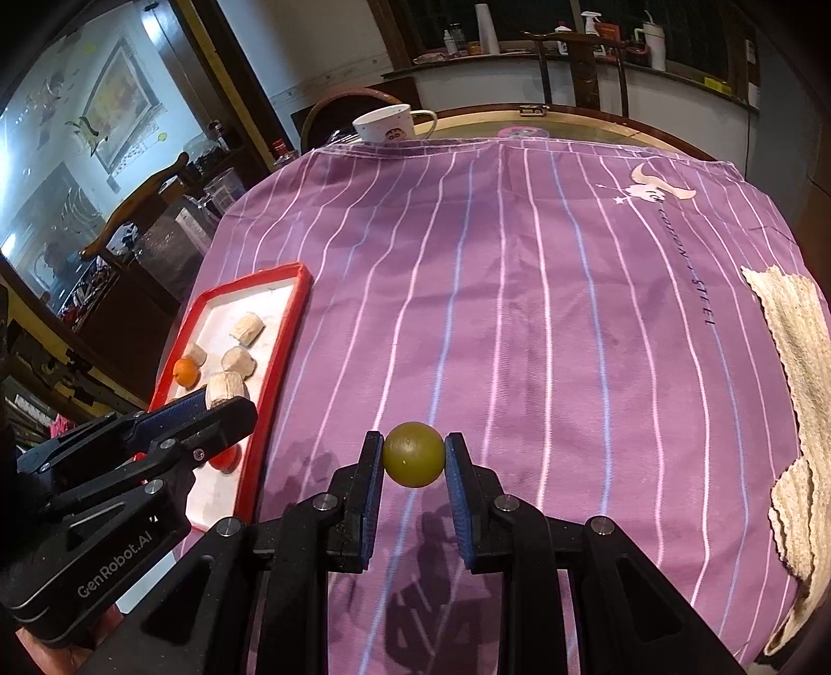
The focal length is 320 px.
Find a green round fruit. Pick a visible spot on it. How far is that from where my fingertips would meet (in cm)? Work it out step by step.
Where the fingertips would meet: pixel (413, 446), depth ~ 12.9 cm
Green round fruit: pixel (414, 446), depth ~ 10.9 cm
Forward = object depth - fingertip depth = 10.9 - 12.9 = -2.0 cm
Right of the fingertips ~ 0.0 cm
Down from the fingertips ~ -0.6 cm
Total distance = sqrt(forward**2 + right**2 + down**2) = sqrt((-2.0)**2 + 0.0**2 + (-0.6)**2) = 2.1 cm
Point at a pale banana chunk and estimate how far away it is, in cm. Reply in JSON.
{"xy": [238, 359], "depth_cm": 28.5}
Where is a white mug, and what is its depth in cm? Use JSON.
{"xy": [390, 122], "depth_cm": 41.2}
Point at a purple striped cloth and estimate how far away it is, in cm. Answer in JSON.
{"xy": [546, 301], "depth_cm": 25.3}
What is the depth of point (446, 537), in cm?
17.9
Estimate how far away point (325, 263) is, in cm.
36.4
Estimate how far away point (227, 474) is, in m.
0.247
